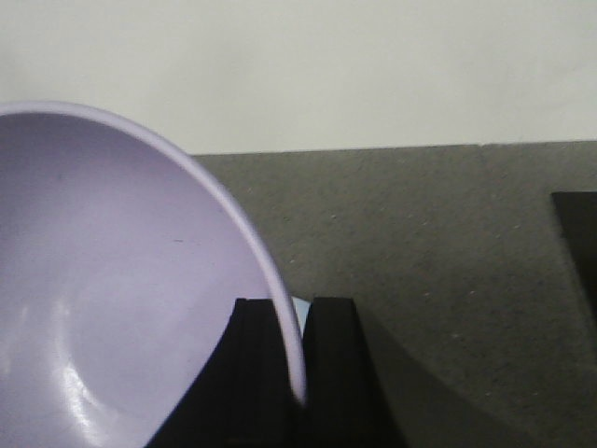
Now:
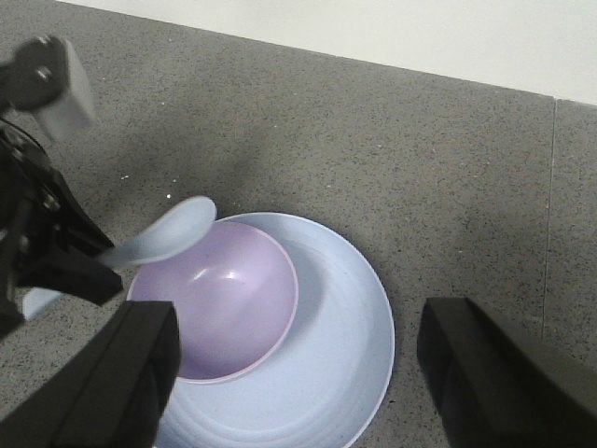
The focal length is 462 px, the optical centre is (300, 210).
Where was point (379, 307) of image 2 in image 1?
hidden
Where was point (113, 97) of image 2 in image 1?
hidden
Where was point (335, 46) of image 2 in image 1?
[276, 143]
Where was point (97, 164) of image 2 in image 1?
hidden
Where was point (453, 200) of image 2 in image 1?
[410, 248]
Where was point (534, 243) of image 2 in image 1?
[495, 270]
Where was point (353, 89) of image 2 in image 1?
[299, 175]
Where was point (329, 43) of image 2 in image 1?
[271, 142]
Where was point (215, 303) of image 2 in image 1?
hidden
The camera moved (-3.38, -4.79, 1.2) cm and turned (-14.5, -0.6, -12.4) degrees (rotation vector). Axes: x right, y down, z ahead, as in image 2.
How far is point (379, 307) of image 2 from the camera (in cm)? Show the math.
Match in image 1: hidden, so can't triangulate
Depth ~ 39.1 cm
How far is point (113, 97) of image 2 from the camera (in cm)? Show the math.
Match in image 1: hidden, so can't triangulate
Depth ~ 58.0 cm
